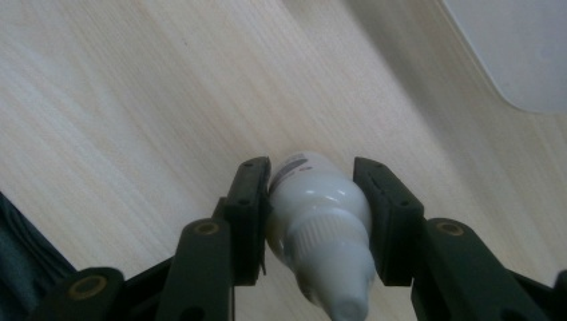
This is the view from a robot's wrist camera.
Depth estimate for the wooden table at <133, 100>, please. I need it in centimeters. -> It's roughly 13.0 cm from the lens.
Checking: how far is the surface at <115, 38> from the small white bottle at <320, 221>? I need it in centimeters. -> It comes to 11.8 cm.
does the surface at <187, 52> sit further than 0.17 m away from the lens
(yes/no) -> No
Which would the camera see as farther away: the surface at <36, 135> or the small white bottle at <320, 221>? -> Probably the surface at <36, 135>.
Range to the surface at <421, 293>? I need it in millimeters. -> Depth: 69 mm.
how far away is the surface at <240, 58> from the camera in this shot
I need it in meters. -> Depth: 0.128 m.
